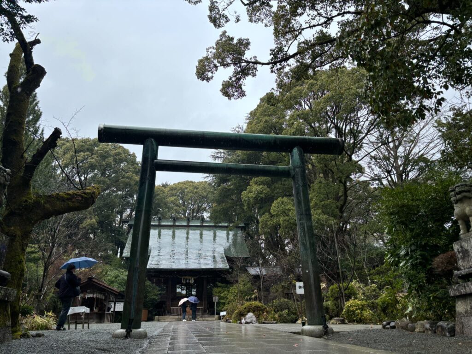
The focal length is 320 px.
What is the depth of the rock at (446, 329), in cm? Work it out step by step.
Opposite edges: (435, 329), (455, 329)
Real size: about 27.7 cm
Size in the image = 455 - 435 = 20 px
Depth = focal length * real size / size in the image = 320 * 27.7 / 20 = 443.2 cm
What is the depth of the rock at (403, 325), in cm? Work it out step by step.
Opposite edges: (395, 322), (414, 326)
Real size: about 33.8 cm
Size in the image = sqrt((414 - 395)^2 + (326 - 322)^2) = 19 px
Depth = focal length * real size / size in the image = 320 * 33.8 / 19 = 569.3 cm
